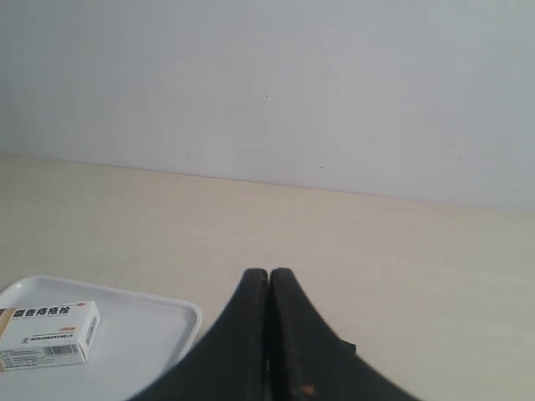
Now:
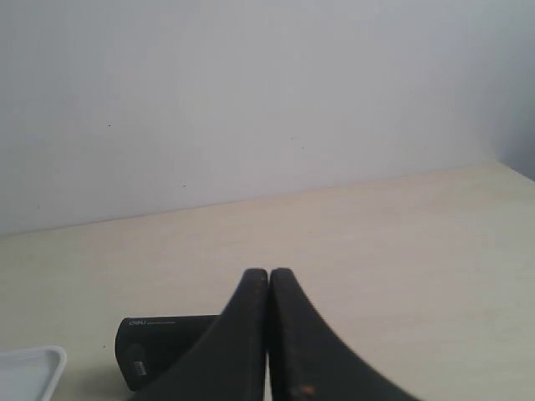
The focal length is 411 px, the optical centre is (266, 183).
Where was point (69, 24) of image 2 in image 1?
out of view
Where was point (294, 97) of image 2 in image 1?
[468, 105]
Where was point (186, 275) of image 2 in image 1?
[310, 265]
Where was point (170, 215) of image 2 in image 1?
[301, 191]
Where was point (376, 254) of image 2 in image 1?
[516, 308]
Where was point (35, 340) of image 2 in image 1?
[176, 288]
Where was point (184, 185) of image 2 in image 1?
[322, 167]
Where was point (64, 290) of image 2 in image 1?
[203, 244]
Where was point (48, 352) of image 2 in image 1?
[186, 306]
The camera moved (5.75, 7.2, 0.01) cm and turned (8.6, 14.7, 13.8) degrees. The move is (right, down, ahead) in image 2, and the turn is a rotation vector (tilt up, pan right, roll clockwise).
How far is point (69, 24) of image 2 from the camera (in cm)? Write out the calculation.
In image 1: out of view, so can't triangulate
Depth ≈ 56.5 cm
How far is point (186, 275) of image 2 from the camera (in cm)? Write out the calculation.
In image 1: (310, 265)
Lens distortion: small
Without the rotation = (310, 265) rotated by (-8.6, -14.7, -13.8) degrees = (231, 331)
Parallax in y = 331 − 275 = 56 px
Pixels from centre = 331 − 183 = 148 px
Depth = (focal length × move down − pixels from centre × move ahead) / parallax = (411 × 7.2 − 148 × 0.01) / 56 = (2959.2 − 1.48) / 56 = 2957.72 / 56 = 52.8 cm
